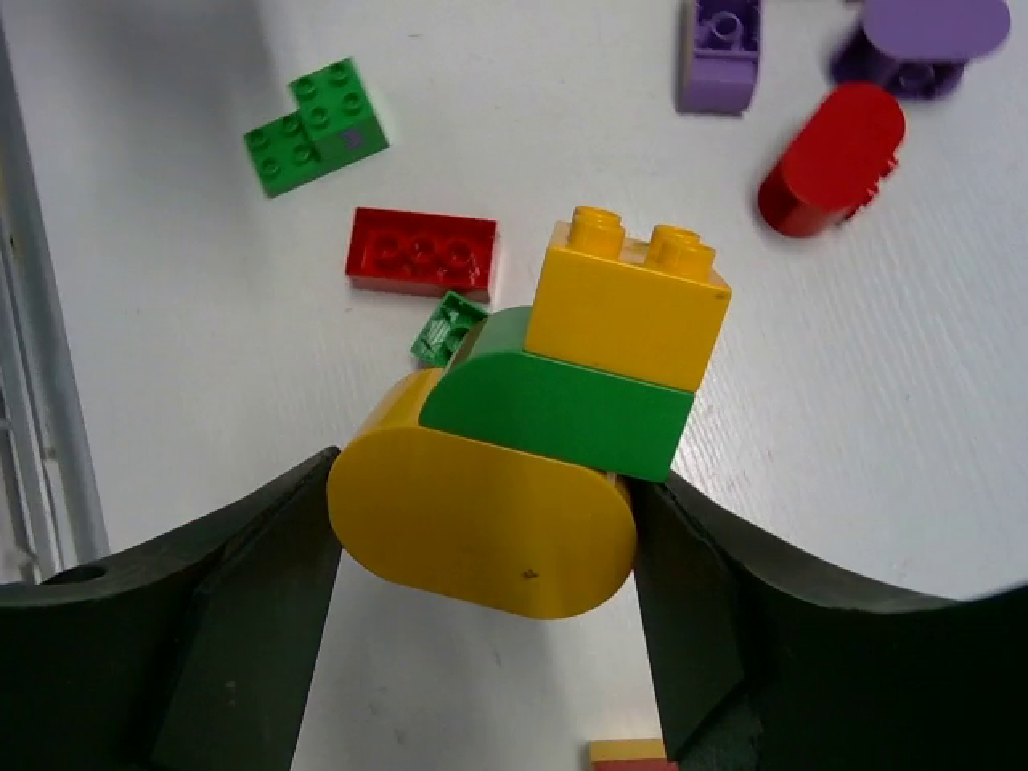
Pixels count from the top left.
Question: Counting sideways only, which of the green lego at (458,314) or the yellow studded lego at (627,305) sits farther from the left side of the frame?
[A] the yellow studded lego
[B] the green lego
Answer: [A]

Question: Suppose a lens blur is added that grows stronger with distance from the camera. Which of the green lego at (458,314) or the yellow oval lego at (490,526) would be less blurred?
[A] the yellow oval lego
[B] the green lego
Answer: [A]

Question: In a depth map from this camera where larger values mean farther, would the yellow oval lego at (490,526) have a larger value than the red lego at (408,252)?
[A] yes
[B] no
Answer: [B]

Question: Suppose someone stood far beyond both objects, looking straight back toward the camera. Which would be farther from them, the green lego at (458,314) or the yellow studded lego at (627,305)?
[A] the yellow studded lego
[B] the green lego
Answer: [A]

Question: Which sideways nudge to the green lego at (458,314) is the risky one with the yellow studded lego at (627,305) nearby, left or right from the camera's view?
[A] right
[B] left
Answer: [A]

